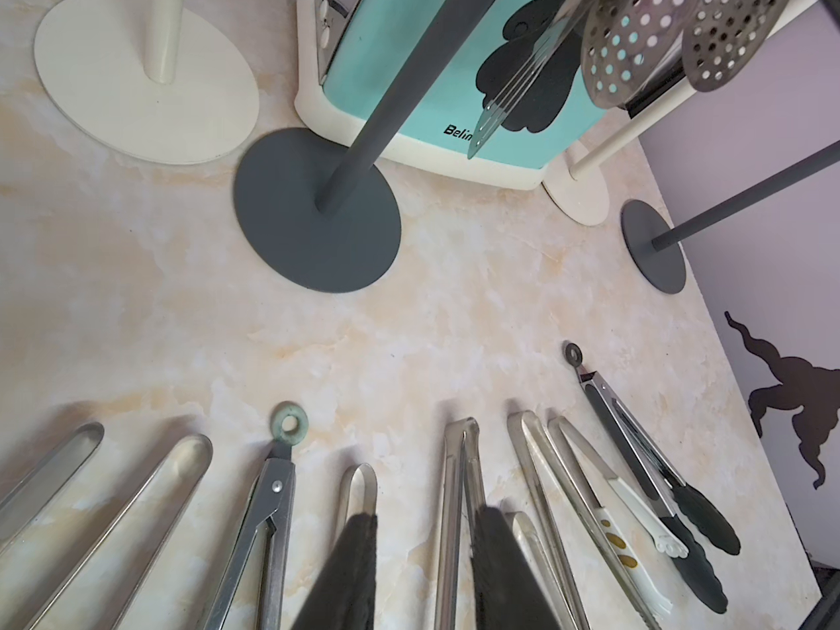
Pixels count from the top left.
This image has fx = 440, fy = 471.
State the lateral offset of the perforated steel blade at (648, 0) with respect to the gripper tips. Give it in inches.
right: 2.9 in
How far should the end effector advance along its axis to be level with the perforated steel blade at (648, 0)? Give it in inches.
4.1 in
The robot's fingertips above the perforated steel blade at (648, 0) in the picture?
no
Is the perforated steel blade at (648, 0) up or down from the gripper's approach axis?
up
